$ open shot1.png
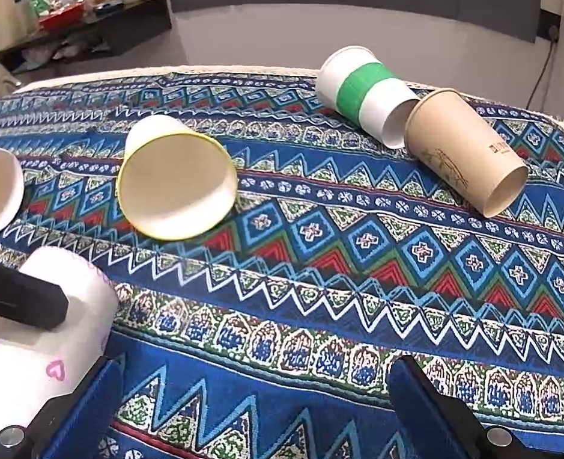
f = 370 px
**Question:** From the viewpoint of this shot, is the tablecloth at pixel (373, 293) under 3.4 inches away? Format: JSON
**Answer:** {"result": false}

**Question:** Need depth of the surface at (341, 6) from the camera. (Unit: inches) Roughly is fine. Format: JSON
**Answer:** {"result_in": 37}

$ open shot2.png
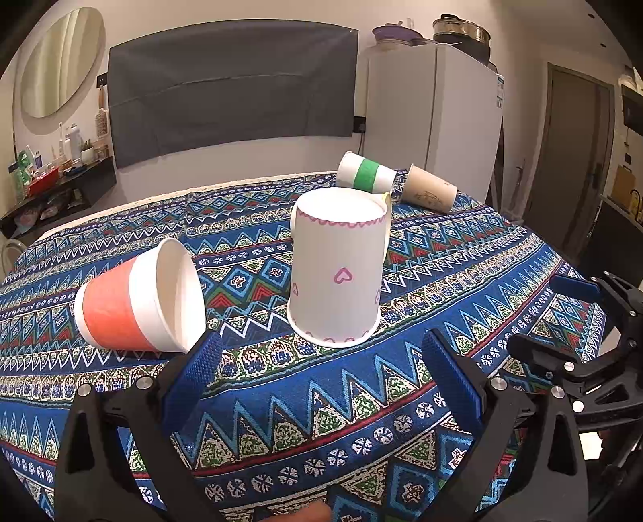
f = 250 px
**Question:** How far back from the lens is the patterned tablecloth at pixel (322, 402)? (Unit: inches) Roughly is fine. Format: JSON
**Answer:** {"result_in": 5}

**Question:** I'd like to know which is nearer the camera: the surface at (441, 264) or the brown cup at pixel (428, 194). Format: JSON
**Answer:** {"result": "surface at (441, 264)"}

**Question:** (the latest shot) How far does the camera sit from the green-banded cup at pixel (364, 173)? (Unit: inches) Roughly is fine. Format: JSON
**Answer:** {"result_in": 15}

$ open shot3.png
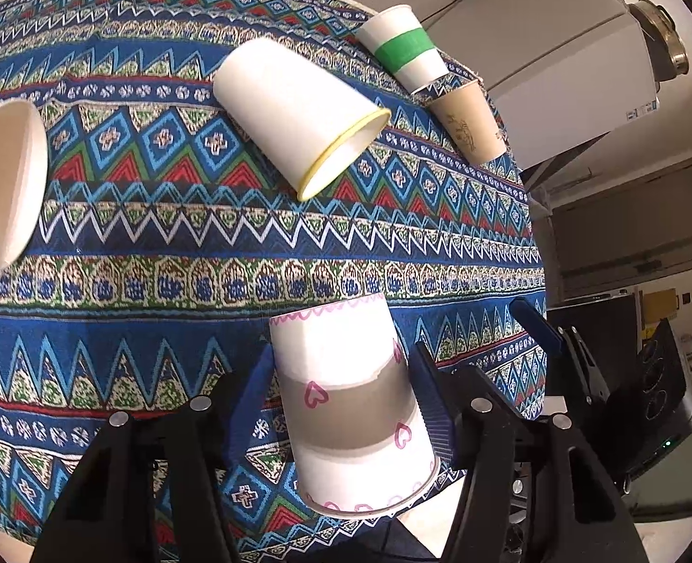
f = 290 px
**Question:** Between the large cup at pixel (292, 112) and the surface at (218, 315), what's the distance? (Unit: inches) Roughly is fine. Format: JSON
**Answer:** {"result_in": 4}

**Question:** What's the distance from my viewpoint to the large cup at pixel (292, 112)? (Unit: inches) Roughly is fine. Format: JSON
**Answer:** {"result_in": 5}

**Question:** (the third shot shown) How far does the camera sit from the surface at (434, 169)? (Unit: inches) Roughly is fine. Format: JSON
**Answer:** {"result_in": 10}

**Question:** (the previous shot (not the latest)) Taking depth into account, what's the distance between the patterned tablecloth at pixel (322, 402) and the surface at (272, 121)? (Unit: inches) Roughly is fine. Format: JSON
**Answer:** {"result_in": 44}

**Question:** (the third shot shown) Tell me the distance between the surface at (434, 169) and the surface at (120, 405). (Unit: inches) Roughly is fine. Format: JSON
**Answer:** {"result_in": 12}

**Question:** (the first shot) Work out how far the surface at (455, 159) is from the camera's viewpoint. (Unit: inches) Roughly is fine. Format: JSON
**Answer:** {"result_in": 9}

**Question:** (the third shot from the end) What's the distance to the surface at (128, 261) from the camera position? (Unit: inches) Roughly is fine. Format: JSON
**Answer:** {"result_in": 9}

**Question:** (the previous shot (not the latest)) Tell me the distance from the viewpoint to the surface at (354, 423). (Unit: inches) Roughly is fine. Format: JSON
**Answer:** {"result_in": 5}

